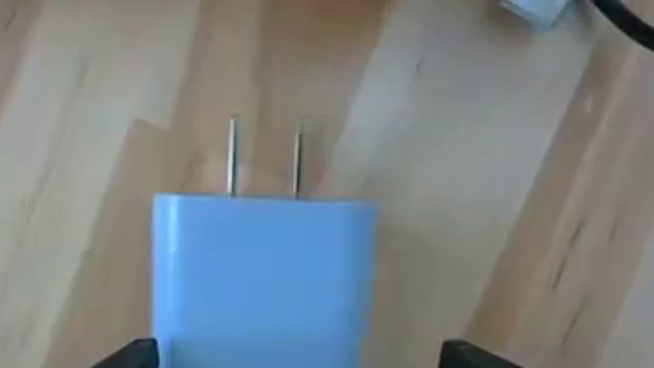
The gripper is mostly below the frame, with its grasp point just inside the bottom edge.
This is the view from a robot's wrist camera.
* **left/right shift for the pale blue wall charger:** Left 0.8 cm.
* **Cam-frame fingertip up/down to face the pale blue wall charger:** Up.
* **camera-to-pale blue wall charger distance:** 10.6 cm.
